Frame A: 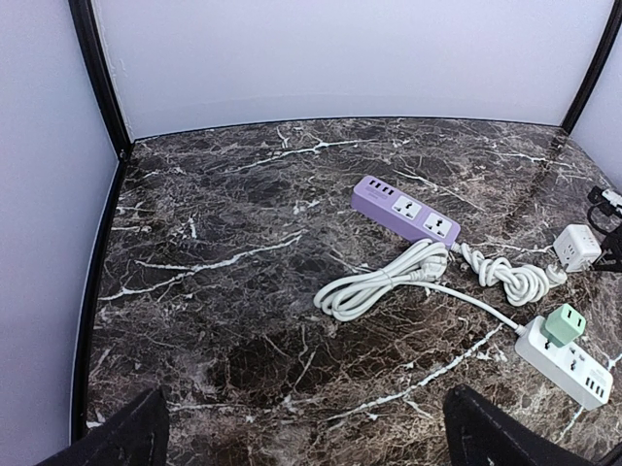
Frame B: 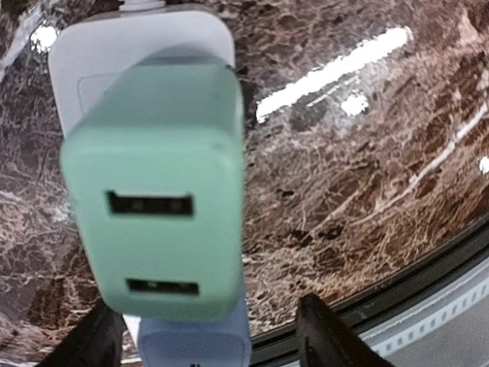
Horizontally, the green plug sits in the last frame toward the left.
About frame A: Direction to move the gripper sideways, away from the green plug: left.
